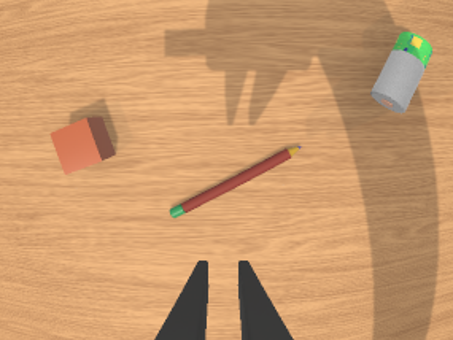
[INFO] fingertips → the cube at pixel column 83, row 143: 15.0 cm
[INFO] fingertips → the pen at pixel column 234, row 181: 12.8 cm
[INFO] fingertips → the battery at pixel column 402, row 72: 20.2 cm
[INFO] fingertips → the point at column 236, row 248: 14.6 cm
